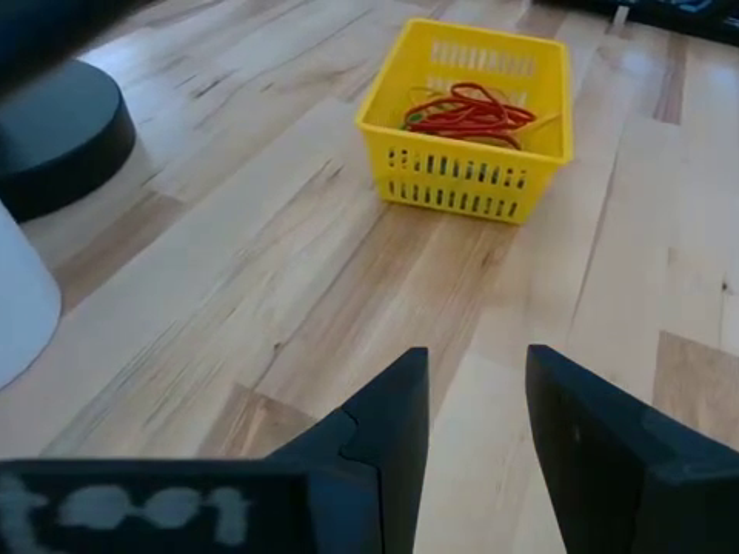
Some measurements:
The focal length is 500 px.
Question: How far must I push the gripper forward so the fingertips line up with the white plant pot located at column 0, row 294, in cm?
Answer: 8.2 centimeters

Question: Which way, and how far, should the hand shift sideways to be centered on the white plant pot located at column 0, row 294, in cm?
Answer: 18.0 centimeters to the left

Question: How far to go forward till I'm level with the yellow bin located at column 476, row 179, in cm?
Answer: 17.7 centimeters

